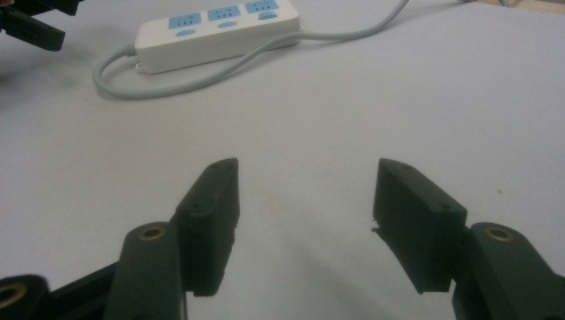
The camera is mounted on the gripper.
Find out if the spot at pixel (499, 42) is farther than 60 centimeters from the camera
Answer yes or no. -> no
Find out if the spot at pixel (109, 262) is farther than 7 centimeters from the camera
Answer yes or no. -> yes
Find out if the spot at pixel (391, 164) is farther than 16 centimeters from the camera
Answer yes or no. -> no
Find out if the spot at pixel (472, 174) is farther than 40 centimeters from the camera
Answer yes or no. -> no
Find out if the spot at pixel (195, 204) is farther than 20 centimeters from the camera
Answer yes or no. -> no
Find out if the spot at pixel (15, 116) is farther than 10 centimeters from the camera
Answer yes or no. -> yes
